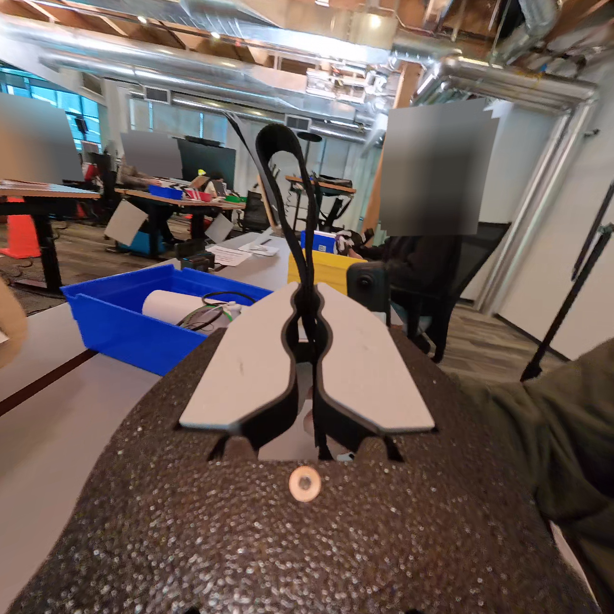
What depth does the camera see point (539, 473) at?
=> 29cm
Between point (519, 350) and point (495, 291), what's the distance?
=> 120cm
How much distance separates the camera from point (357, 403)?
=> 7cm
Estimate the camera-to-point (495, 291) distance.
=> 352cm
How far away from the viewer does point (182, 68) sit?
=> 470cm
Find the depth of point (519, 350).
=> 261cm
